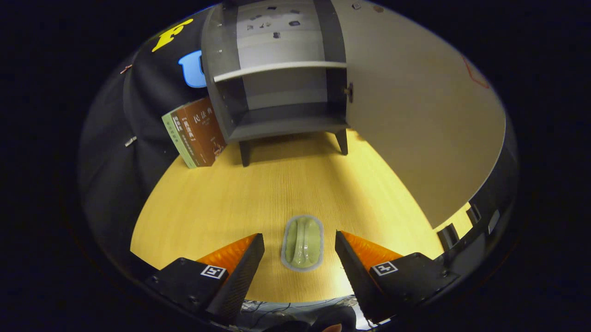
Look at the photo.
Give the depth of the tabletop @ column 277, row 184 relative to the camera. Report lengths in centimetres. 36.6 centimetres
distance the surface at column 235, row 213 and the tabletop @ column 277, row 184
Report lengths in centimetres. 12.8 centimetres
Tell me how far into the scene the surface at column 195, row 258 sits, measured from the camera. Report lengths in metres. 0.212 metres
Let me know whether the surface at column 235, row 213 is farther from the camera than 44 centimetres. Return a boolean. false
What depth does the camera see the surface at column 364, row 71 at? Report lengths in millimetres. 203 millimetres
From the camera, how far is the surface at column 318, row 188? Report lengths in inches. 13.6 inches
